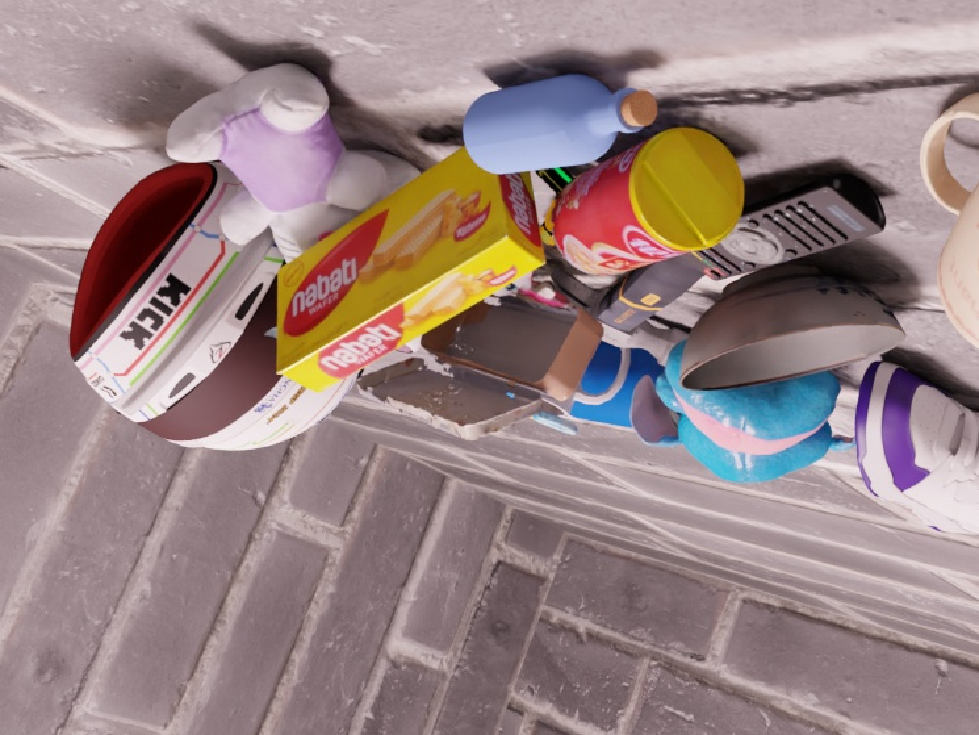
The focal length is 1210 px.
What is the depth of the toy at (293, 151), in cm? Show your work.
Edges: (166, 140), (419, 171)
True span ~ 18.0 cm
Span in the image = sqrt((419 - 166)**2 + (171 - 140)**2) = 255 px
Depth = focal length * true span / span in the image = 1210 * 18.0 / 255 = 85.4 cm
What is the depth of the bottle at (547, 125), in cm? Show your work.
Edges: (462, 136), (656, 107)
True span ~ 10.5 cm
Span in the image = sqrt((656 - 462)**2 + (136 - 107)**2) = 196 px
Depth = focal length * true span / span in the image = 1210 * 10.5 / 196 = 64.8 cm
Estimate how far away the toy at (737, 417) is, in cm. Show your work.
Edges: (664, 406), (841, 443)
True span ~ 14.4 cm
Span in the image = sqrt((841 - 664)**2 + (443 - 406)**2) = 181 px
Depth = focal length * true span / span in the image = 1210 * 14.4 / 181 = 96.3 cm
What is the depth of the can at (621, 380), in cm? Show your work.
Edges: (636, 346), (595, 424)
True span ~ 8.3 cm
Span in the image = sqrt((636 - 595)**2 + (424 - 346)**2) = 88 px
Depth = focal length * true span / span in the image = 1210 * 8.3 / 88 = 114.1 cm
